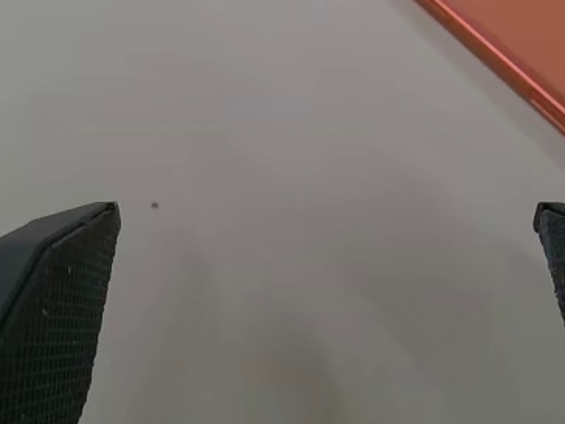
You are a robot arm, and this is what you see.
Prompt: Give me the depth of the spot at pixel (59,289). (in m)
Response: Approximately 0.076 m.

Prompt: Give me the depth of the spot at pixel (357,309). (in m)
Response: Approximately 0.131 m.

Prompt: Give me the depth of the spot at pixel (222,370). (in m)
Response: Approximately 0.124 m.

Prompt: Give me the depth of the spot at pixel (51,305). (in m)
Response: Approximately 0.074 m.

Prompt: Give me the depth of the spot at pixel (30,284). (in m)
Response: Approximately 0.069 m.

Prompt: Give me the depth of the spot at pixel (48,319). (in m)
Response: Approximately 0.073 m.

